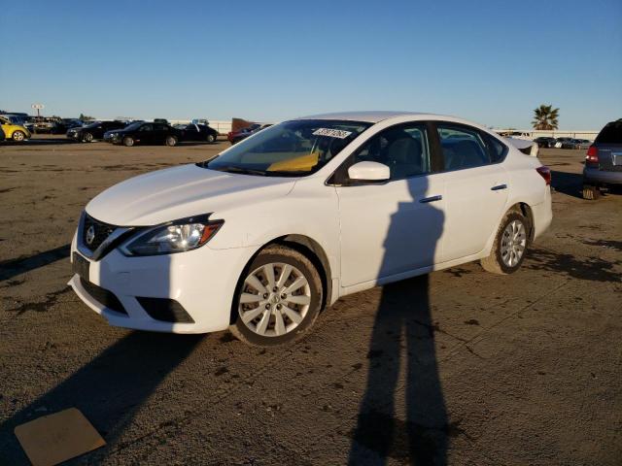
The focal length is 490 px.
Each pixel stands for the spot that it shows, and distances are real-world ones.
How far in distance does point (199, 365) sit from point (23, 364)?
43.5 inches

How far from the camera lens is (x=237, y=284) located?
10.5 ft

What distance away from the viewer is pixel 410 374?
3141 millimetres

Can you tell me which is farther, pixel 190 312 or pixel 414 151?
pixel 414 151

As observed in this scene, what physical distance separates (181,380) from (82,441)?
2.30ft

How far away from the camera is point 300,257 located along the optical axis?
11.3ft

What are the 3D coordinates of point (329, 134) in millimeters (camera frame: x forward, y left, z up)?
(4160, -160, 830)

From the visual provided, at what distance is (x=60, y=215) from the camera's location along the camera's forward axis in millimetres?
7734

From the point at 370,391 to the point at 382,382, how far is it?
144 mm

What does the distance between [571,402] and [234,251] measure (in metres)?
2.19

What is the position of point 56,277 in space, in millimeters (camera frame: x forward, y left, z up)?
(4797, 2466, -429)

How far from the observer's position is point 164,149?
26.3 meters

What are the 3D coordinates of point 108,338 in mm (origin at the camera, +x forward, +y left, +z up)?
(3527, 1446, -752)

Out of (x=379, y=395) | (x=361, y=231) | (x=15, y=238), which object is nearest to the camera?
(x=379, y=395)

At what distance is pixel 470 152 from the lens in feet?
15.7

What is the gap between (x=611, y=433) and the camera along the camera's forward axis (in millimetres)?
2584

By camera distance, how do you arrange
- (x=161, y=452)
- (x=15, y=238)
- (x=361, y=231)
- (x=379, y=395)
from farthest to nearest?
(x=15, y=238), (x=361, y=231), (x=379, y=395), (x=161, y=452)

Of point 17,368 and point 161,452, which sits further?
point 17,368

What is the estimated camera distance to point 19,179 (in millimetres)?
11906

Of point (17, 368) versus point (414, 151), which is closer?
point (17, 368)

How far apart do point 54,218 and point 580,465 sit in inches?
289

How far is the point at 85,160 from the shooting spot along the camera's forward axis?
17469 mm

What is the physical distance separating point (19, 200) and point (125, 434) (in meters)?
7.93
